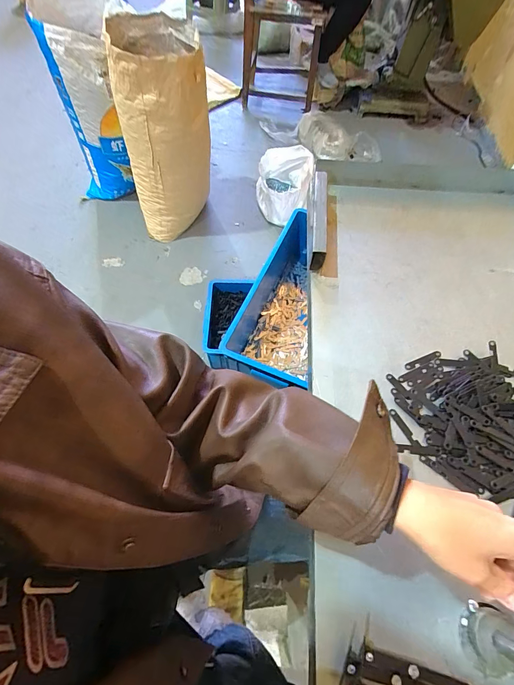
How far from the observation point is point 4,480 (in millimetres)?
159

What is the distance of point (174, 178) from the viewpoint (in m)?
1.346

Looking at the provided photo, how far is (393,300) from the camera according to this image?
45.5 centimetres

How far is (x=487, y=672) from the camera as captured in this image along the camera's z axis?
27.3 centimetres

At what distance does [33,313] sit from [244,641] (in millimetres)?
731

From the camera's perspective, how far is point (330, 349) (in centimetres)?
41.3

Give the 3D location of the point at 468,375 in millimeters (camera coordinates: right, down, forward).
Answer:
(252, 39, 386)

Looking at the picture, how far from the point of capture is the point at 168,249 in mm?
1569

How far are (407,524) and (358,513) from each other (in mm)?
35

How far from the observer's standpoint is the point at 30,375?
18.0cm

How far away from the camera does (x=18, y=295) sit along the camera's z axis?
7.28 inches

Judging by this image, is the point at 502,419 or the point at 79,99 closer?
the point at 502,419

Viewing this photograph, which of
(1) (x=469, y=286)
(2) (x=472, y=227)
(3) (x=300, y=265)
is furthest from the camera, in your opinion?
(3) (x=300, y=265)

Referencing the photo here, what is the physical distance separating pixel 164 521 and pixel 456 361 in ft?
1.212

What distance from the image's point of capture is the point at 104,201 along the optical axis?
5.734ft

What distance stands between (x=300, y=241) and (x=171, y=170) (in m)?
0.602

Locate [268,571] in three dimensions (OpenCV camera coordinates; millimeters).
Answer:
(35, 684, 992)

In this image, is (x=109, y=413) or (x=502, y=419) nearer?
(x=109, y=413)

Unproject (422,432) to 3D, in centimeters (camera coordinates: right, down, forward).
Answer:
(18.6, 10.0, 36.4)

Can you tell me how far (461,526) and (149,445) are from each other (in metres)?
0.228

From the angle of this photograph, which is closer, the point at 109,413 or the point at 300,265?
the point at 109,413

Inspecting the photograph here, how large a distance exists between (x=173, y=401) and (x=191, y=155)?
4.326 ft

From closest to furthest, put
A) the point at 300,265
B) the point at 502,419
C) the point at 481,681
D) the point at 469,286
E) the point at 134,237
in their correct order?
the point at 481,681 → the point at 502,419 → the point at 469,286 → the point at 300,265 → the point at 134,237
